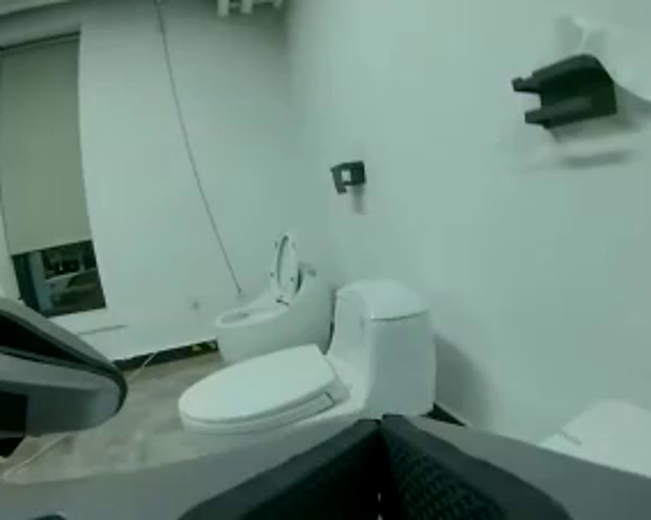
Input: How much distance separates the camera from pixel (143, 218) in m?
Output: 2.20 m
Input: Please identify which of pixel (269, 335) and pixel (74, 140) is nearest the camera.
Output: Pixel (269, 335)
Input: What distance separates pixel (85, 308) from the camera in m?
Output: 2.21 m
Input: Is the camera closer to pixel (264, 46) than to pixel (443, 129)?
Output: No
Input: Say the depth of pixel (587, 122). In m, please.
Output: 0.50 m
